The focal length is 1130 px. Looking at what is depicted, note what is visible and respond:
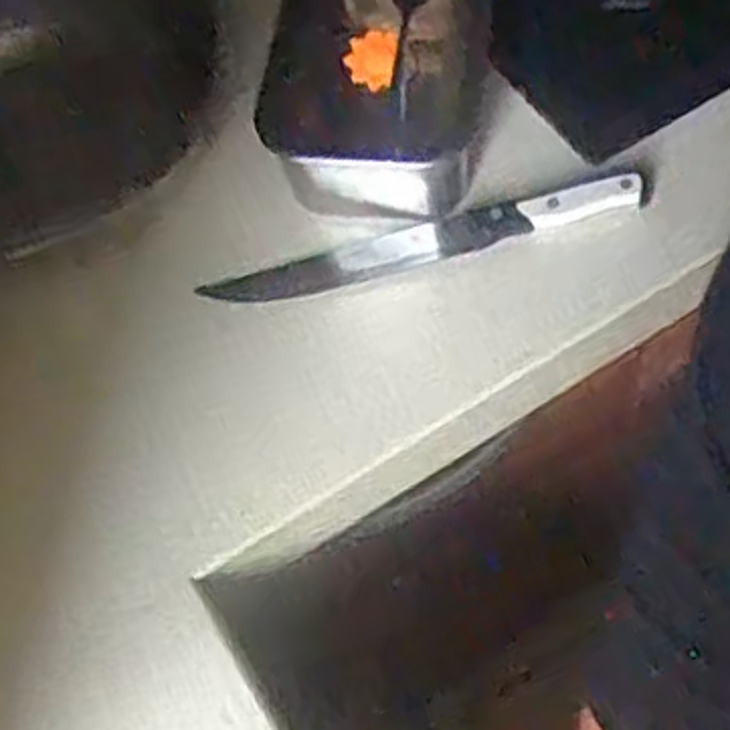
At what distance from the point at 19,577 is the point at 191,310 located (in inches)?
6.43

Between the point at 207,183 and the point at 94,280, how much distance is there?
0.078 metres

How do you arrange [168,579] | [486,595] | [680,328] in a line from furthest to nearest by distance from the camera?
[680,328] > [168,579] > [486,595]

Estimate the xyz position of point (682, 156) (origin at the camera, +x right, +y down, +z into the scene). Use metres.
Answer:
(0.179, -0.118, 0.625)

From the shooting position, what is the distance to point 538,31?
26.01 inches

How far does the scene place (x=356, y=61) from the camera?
0.619 metres

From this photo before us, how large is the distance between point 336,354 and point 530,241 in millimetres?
123

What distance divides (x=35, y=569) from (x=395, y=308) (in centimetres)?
23.0

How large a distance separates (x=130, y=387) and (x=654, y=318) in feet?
0.931

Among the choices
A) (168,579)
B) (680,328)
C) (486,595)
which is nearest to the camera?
(486,595)

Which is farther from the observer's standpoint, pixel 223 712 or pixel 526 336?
pixel 526 336

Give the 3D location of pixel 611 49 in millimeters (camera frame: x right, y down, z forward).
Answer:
(155, -199, 699)

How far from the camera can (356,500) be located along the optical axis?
0.582 metres

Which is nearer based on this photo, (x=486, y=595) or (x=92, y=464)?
(x=486, y=595)

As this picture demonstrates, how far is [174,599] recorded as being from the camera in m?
0.557

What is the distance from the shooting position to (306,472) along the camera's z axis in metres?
0.580

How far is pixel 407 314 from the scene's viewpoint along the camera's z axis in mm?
614

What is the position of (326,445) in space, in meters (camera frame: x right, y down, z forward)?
(-0.019, 0.041, 0.585)

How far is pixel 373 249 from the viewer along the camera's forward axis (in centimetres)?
64.0

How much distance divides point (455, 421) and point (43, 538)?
0.222 meters

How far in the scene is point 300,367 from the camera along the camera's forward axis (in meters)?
0.611

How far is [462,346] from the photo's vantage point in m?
0.600
